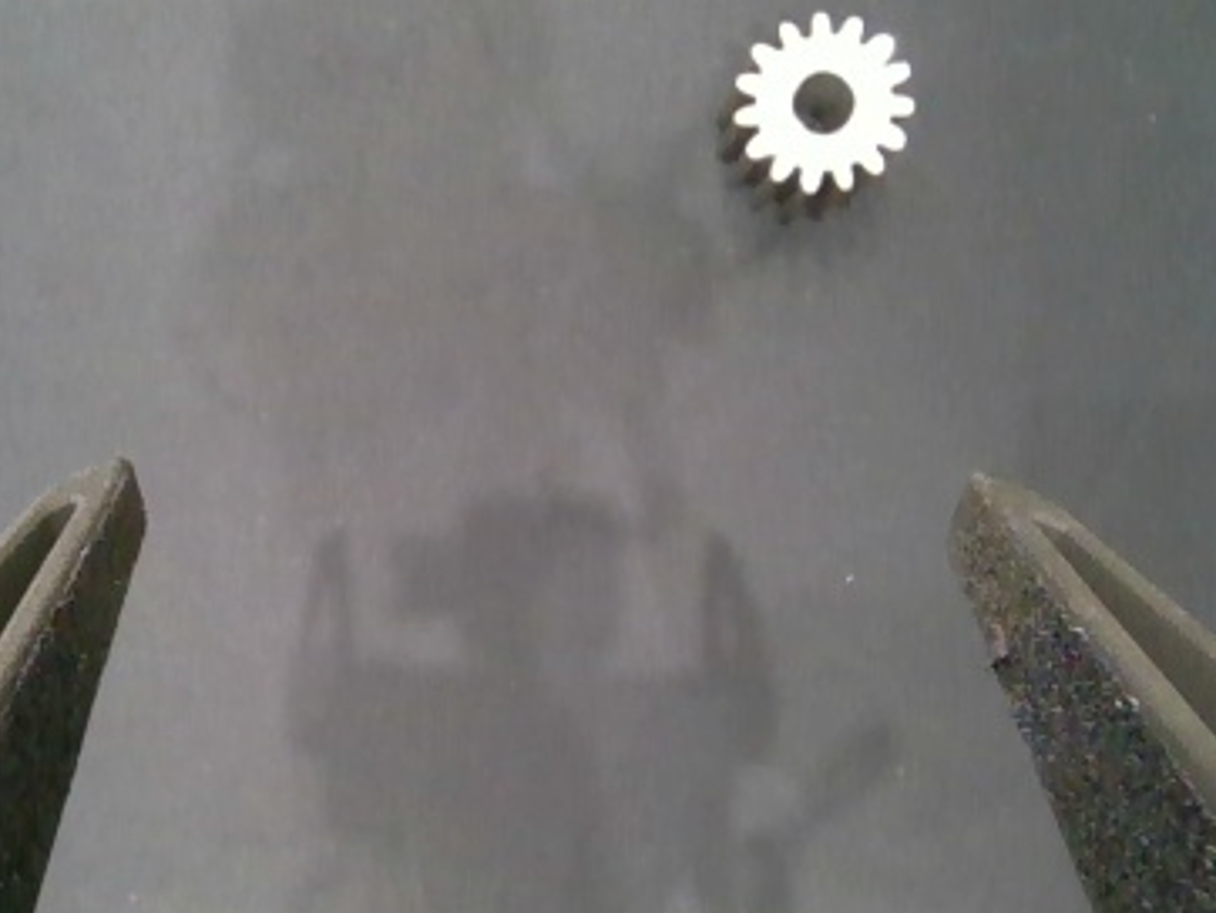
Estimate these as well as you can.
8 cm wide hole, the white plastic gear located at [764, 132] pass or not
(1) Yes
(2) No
(1) Yes
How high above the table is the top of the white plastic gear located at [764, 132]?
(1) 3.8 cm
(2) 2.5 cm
(2) 2.5 cm
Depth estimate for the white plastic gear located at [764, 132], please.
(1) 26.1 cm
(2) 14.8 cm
(1) 26.1 cm
